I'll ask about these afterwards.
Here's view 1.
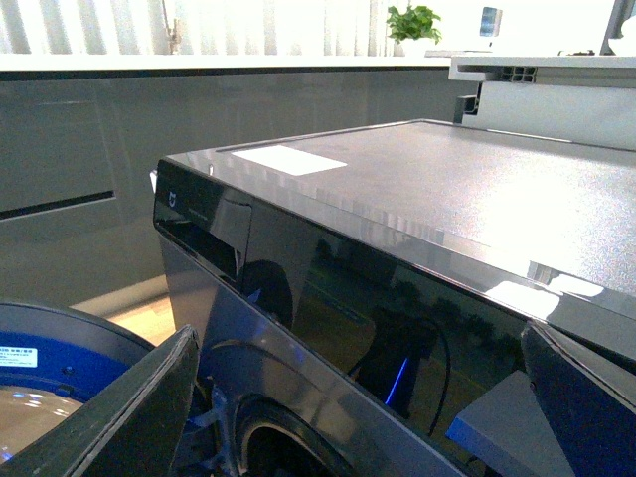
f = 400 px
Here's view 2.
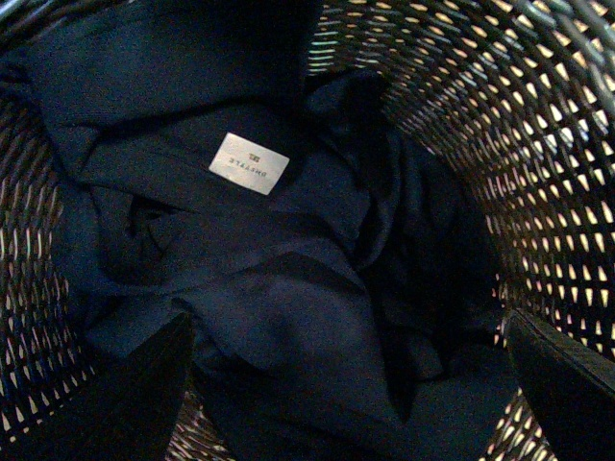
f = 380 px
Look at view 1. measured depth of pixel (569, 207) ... 30.9cm
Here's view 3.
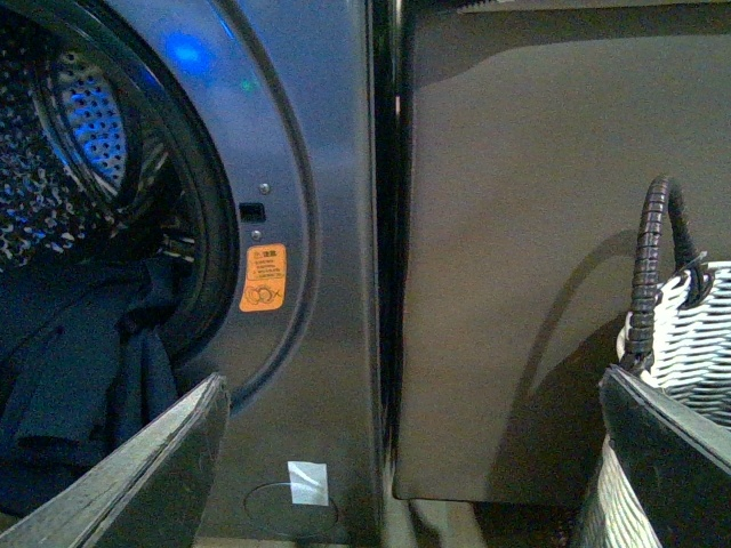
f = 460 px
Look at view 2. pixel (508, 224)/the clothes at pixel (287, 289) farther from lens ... Pixel (508, 224)
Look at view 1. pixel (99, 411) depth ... 7.0cm
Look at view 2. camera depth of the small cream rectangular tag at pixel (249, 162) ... 20.9cm
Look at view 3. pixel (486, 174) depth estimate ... 32.8cm
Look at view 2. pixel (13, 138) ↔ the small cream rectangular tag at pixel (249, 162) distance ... 12.7cm
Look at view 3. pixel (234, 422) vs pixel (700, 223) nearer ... Pixel (700, 223)
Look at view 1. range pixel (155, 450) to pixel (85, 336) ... 41.3cm
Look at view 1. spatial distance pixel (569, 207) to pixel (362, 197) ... 16.3cm
